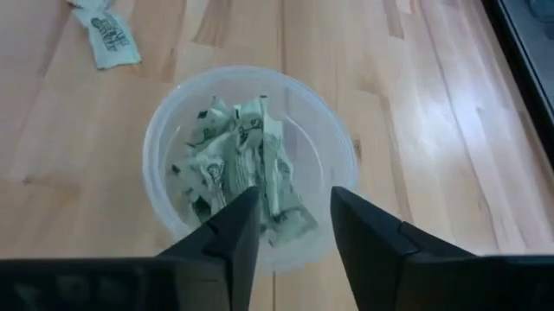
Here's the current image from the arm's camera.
Relative to the gripper, the pale green packet at pixel x=110, y=38 is on the left.
In the wrist camera image, the vertical offset of the pale green packet at pixel x=110, y=38 from the gripper's pointing line is 64 mm up.
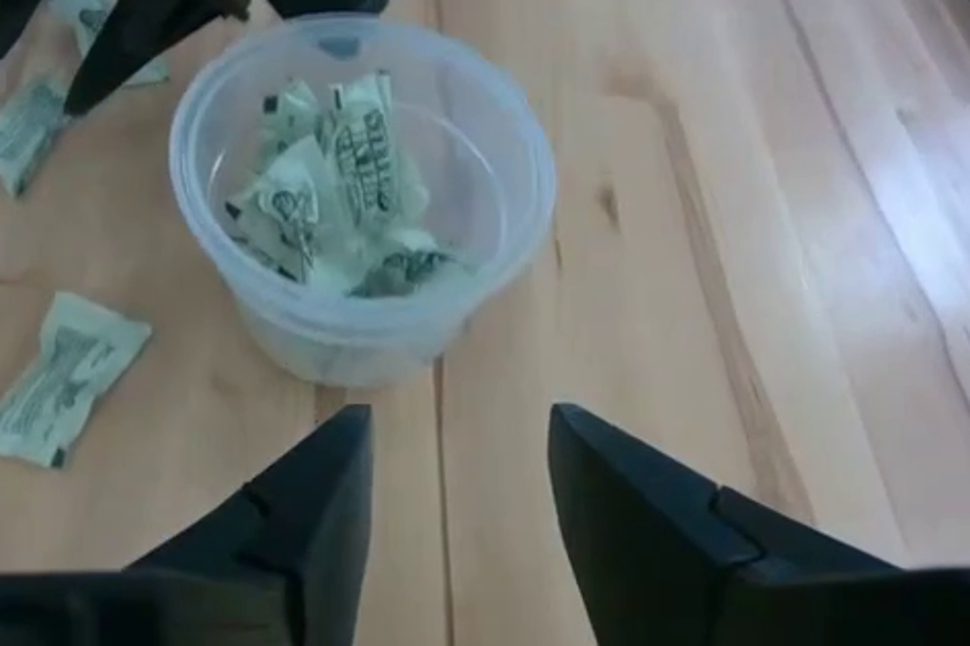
Relative to the gripper, the pale green packet at pixel x=91, y=339 is on the left.
